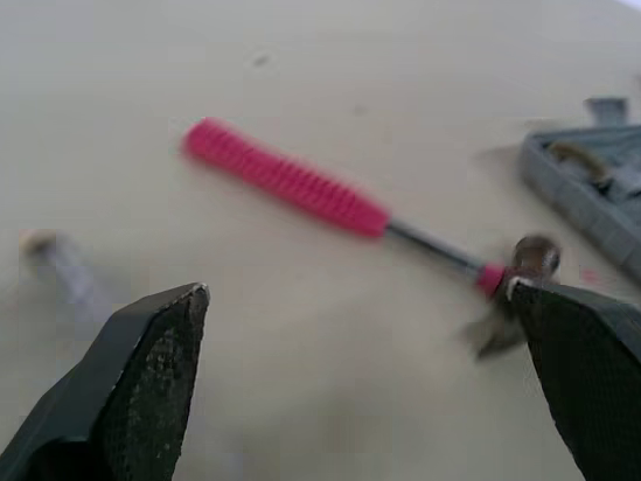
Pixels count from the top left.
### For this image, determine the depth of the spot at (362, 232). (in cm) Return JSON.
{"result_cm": 18.7}

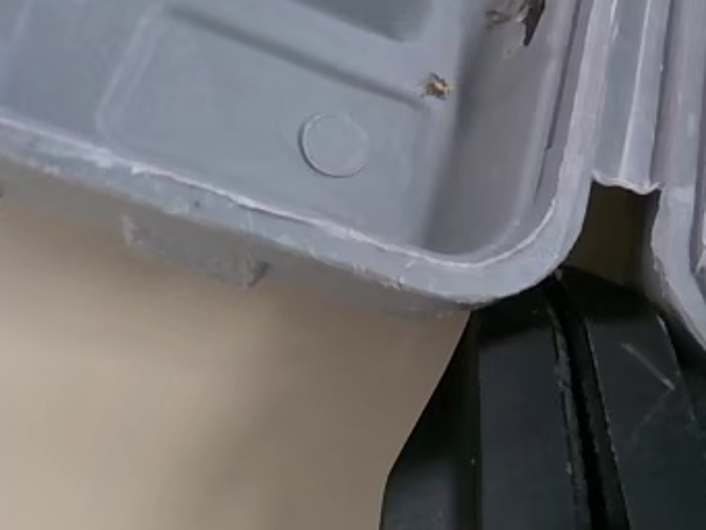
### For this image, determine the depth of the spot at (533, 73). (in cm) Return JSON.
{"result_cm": 8.6}

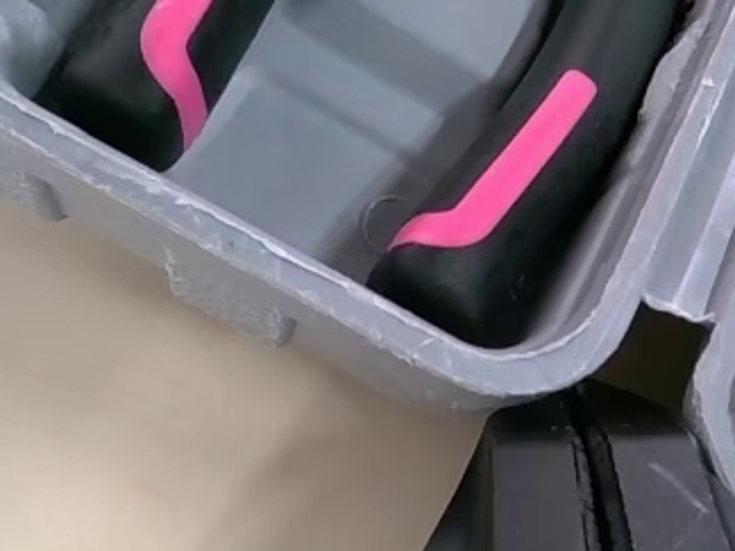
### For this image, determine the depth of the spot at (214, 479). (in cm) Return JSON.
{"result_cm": 10.0}

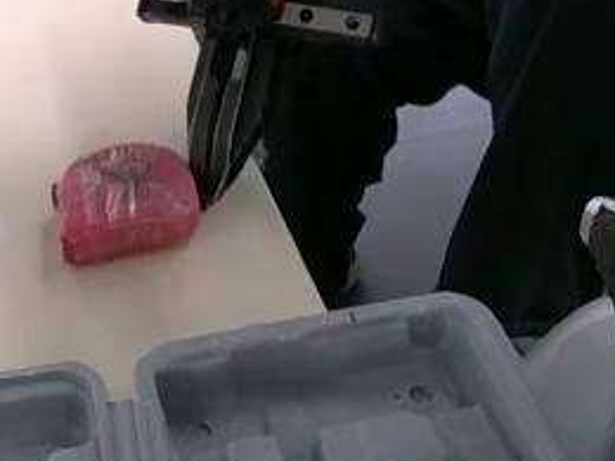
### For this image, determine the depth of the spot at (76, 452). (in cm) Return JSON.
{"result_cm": 26.2}

